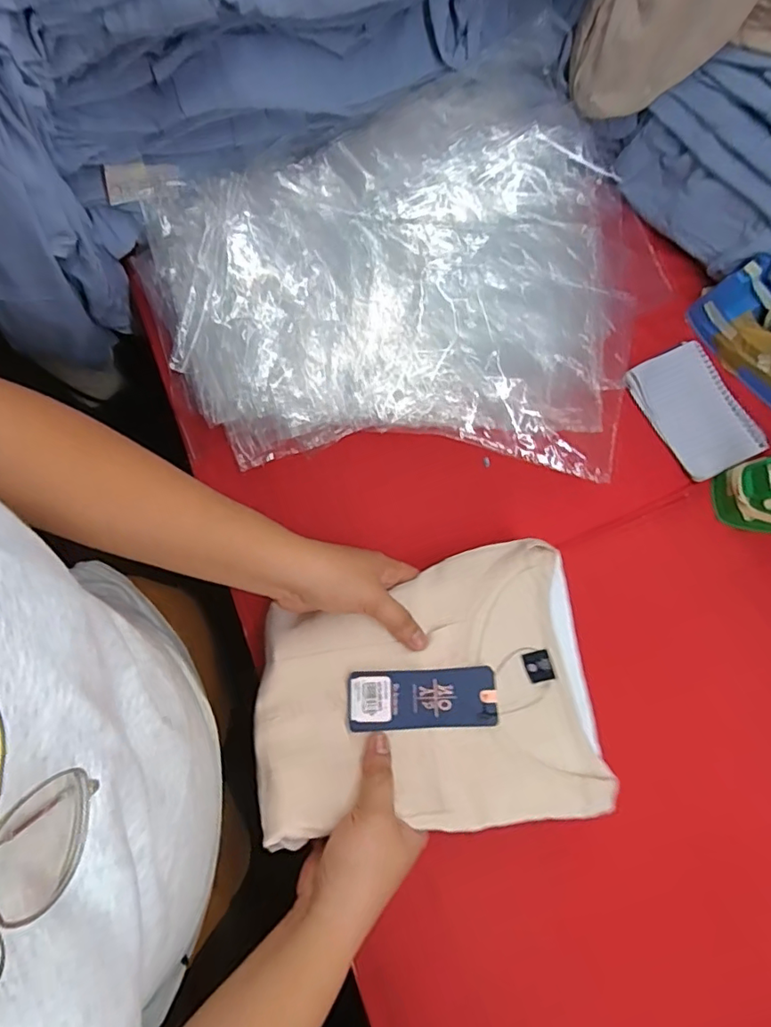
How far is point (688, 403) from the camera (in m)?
0.55
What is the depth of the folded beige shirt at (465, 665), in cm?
44.6
